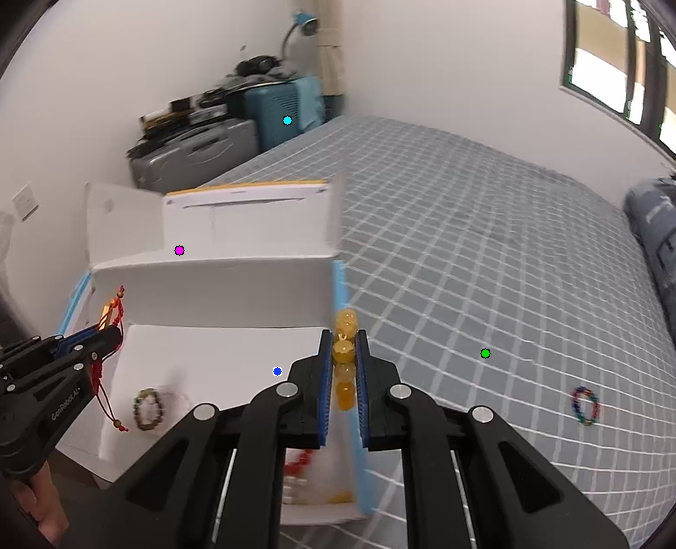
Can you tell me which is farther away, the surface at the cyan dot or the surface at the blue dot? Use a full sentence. Looking at the surface at the cyan dot and the surface at the blue dot, the one further back is the surface at the cyan dot.
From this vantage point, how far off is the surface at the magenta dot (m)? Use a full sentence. The estimated depth of the surface at the magenta dot from the camera is 0.46 meters.
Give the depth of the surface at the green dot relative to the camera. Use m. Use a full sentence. From where the picture was taken, the surface at the green dot is about 0.31 meters away.
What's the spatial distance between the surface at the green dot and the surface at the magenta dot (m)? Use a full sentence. In the real scene, the surface at the green dot and the surface at the magenta dot are separated by 0.56 meters, point to point.
